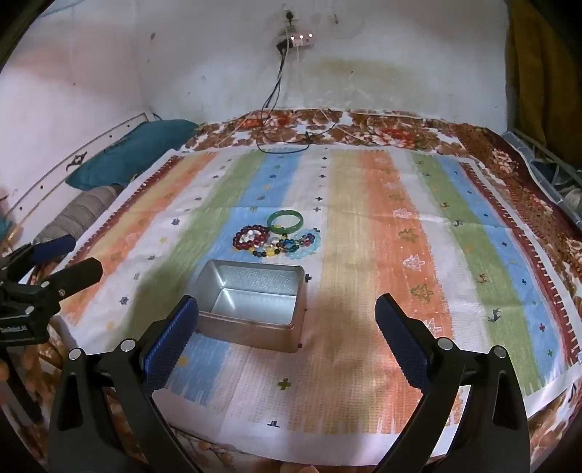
> More than 200 mm between the camera and the point at (353,290)? Reply YES or NO.
YES
> I want to know how far the point at (394,360) is from the point at (409,76). Roughly is fine. Tell me briefly.
Roughly 1101 mm in a straight line.
> Would the point at (173,393) be more than 400 mm from the camera in this shot? Reply YES or NO.
NO
> Tell me: the point at (183,227) or the point at (348,297), which is nearer the camera? Answer in a sentence.
The closer one is the point at (348,297).
> Of the point at (150,197) and the point at (394,360), which sits deeper in the scene? Answer in a sentence.
That's the point at (150,197).
> distance camera the point at (409,76)
Roughly is fine. Answer in a sentence.
The point at (409,76) sits about 717 mm away.
> Distance from the point at (173,393) to the point at (183,227)? Roughly is fine. Tell me briefly.
Looks like 367 mm.
